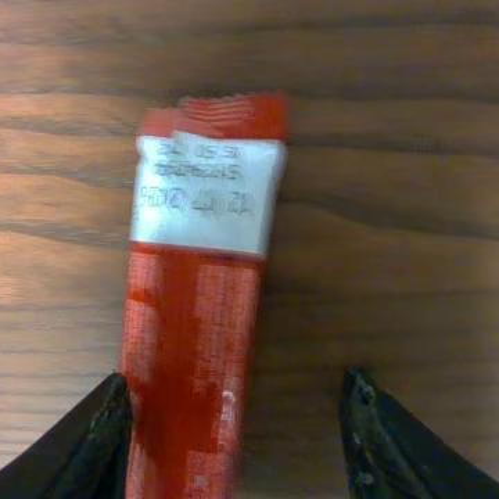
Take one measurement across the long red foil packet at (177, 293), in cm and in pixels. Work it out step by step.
Real size ≈ 2.8 cm
Edges: (129, 290), (256, 300)
Apparent size = √((256 − 129)² + (300 − 290)²) = 127 px
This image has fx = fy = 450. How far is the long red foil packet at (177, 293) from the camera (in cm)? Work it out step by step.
Depth = focal length × real size ÷ apparent size = 450 × 2.8 ÷ 127 = 9.9 cm
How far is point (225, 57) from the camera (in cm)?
10.9
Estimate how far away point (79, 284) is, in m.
0.11
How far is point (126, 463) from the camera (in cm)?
9.1
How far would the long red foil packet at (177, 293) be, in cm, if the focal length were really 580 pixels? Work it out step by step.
Depth = focal length × real size ÷ apparent size = 580 × 2.8 ÷ 127 = 12.8 cm
